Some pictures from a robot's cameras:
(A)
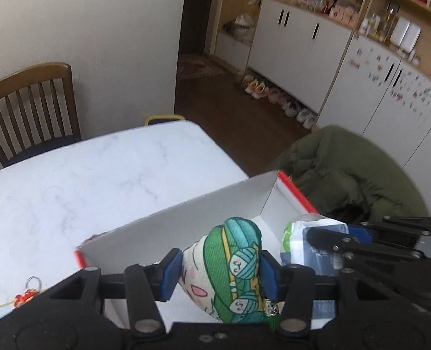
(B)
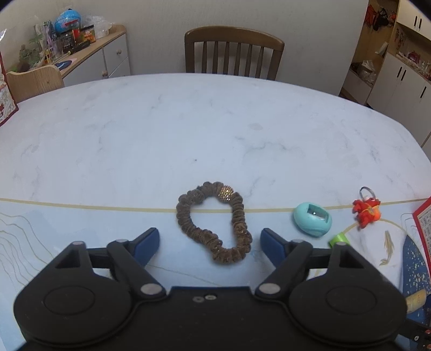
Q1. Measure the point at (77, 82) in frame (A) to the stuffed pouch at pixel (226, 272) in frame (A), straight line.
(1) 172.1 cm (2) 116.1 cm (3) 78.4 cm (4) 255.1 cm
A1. 2

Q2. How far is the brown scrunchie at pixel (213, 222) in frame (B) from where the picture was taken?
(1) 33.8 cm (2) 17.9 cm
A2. 2

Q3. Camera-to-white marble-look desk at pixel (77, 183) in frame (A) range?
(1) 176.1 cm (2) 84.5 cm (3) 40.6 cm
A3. 3

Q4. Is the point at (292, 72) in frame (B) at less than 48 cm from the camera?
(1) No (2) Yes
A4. 1

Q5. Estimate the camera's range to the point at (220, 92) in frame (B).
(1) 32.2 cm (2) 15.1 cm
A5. 1

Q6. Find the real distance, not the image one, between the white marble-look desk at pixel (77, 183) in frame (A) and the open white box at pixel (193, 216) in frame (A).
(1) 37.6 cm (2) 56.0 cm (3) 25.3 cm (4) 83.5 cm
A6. 3

